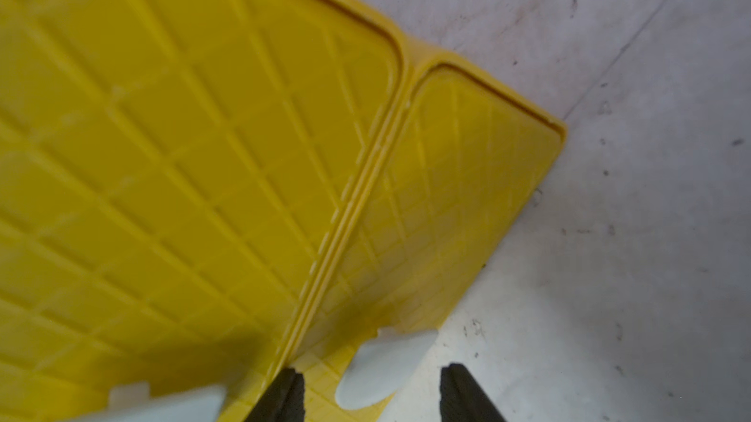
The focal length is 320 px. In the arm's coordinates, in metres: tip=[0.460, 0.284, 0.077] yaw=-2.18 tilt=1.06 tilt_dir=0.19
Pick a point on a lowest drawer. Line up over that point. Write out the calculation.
Lowest drawer: at (460, 193)
Where the gripper would land: (370, 382)
Offset right in the image ≈ 0.026 m
Offset up in the image ≈ 0.051 m
Image right, in the arm's axes = (cos(yaw), sin(yaw)) = (cos(-2.18), sin(-2.18)) = (-0.572, -0.820)
Image up, in the arm's axes = (-sin(yaw), cos(yaw)) = (0.820, -0.572)
Move = offset right · image right + offset up · image up = 0.026 · (-0.572, -0.820) + 0.051 · (0.820, -0.572) = (0.027, -0.050) m
New position = tip + move = (0.460, 0.284) + (0.027, -0.050) = (0.487, 0.234) m
Length of the move = √(0.027² + (-0.050)²) = 0.057 m
Lined up to begin with (within 0.02 m)? 0.057 ≥ 0.02, so no
